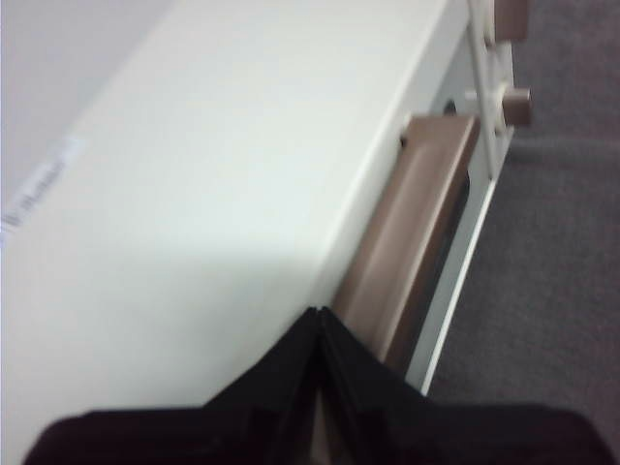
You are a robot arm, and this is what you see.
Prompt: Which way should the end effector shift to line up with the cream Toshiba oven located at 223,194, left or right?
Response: left

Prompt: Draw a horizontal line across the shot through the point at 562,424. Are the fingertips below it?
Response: no

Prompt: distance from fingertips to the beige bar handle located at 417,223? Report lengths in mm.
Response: 56

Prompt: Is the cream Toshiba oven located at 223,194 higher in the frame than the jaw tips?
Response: yes

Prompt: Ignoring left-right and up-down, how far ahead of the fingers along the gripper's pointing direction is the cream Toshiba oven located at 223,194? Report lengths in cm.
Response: 5.6

